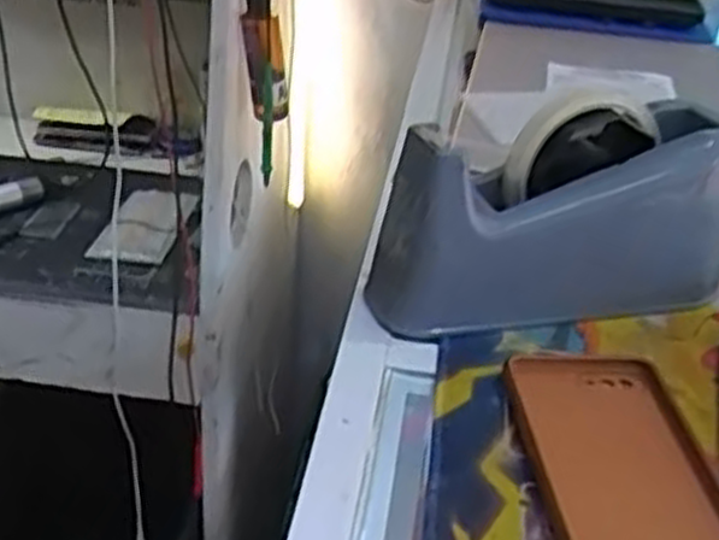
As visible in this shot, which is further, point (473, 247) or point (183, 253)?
point (183, 253)

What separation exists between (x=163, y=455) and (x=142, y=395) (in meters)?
0.08

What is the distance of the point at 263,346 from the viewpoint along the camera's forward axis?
1.31 meters

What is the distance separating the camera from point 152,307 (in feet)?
3.33

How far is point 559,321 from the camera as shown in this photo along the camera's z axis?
20.04 inches

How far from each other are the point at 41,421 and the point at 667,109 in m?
0.80

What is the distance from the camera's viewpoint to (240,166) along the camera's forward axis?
3.385 ft

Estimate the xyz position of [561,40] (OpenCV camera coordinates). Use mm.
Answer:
(187, -212, 885)

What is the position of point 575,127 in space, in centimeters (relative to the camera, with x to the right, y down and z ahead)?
(11.0, -7.3, 49.0)

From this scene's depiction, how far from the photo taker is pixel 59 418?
3.518 ft

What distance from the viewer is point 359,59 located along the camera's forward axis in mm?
1263

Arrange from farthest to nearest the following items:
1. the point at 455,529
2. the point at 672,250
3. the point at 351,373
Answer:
the point at 672,250 > the point at 351,373 > the point at 455,529

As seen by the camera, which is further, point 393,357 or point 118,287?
point 118,287

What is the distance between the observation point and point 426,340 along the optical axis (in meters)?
0.50

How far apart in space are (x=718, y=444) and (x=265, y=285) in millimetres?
893

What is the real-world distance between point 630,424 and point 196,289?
2.031 feet

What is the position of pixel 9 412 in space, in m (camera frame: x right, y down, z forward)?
(-0.395, 0.161, 1.067)

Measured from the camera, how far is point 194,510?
44.11 inches

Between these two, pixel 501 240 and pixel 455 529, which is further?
pixel 501 240

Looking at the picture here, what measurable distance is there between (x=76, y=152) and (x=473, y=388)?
3.088 feet

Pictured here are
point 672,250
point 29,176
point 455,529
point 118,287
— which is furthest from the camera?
point 29,176

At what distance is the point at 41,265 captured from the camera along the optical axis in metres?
1.05

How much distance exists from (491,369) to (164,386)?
63.7cm
